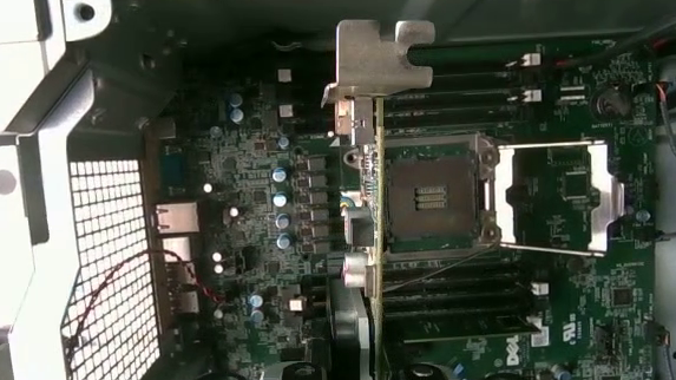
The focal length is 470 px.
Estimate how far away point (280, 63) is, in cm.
28.3
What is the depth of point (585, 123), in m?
0.29
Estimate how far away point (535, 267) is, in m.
0.29
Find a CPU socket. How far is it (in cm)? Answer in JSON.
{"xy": [432, 192], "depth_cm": 28.8}
